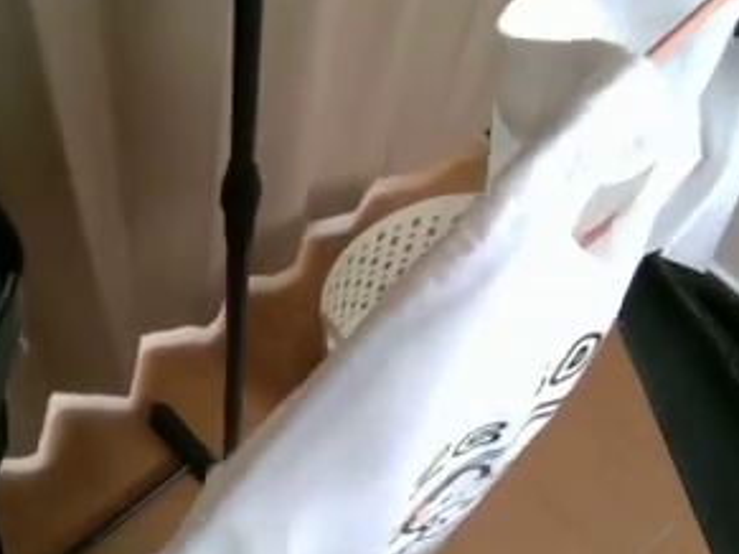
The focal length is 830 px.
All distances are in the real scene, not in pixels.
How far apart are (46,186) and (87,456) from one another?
574 millimetres

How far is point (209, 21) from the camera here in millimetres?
926

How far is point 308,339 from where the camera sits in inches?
58.80

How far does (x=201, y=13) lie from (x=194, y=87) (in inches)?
4.21

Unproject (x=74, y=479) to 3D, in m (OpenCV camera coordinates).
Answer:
(-0.490, 0.335, 1.302)

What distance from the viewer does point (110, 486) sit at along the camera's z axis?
1303mm

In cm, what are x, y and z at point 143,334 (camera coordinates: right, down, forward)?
(-37.8, 9.4, 133.4)

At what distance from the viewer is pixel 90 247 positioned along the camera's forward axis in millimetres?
1070

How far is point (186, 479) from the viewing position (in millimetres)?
1327

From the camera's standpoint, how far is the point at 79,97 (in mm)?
876

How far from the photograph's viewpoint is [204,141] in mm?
1076

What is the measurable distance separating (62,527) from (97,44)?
2.599 feet

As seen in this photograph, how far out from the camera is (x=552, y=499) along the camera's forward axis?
1451mm

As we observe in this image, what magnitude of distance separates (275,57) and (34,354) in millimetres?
552

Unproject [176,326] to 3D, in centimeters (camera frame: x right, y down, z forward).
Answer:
(-33.7, 8.6, 140.0)

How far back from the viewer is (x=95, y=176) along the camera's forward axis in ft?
3.216
